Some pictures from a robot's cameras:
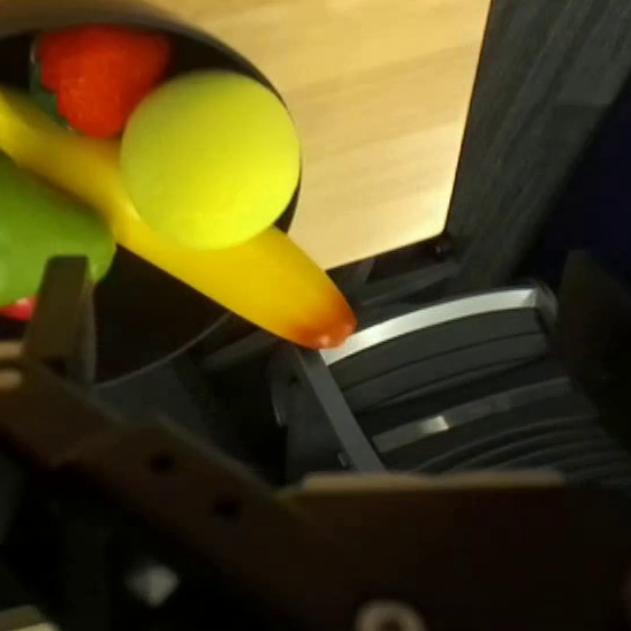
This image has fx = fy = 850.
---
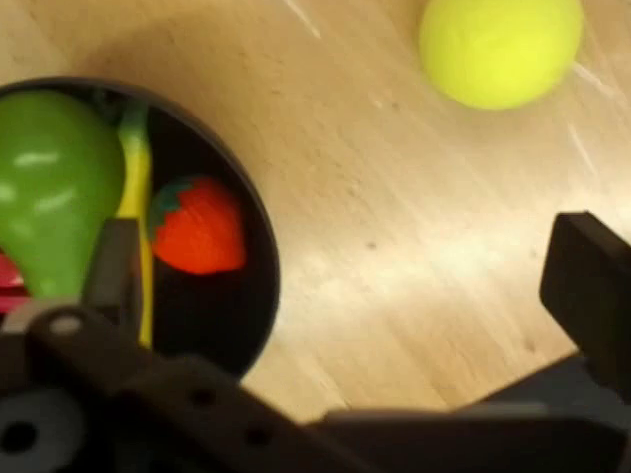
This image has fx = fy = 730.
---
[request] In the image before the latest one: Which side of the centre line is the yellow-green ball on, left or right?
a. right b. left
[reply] b
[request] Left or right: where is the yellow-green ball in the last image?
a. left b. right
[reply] b
